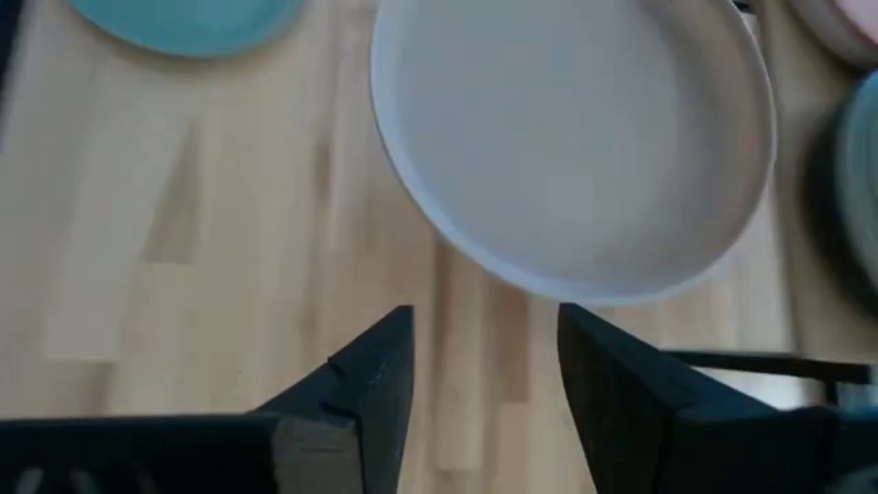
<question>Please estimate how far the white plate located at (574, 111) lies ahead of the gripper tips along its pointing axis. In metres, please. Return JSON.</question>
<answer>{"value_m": 0.126}</answer>
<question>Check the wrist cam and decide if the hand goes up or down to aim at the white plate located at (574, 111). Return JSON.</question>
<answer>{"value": "up"}</answer>
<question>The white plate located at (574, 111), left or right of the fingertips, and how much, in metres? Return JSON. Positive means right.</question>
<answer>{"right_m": 0.049}</answer>
